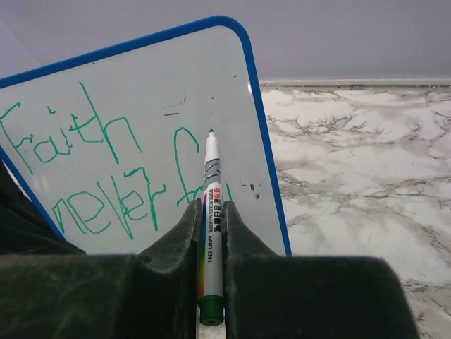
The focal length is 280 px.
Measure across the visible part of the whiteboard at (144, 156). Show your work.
Actual span ~ 20.9 cm
Edge pixels: (19, 181), (267, 132)
Apparent span = sqrt((267 - 19)**2 + (181 - 132)**2) = 253 px
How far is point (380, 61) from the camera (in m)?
0.508
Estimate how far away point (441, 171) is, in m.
0.382
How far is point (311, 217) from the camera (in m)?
0.387
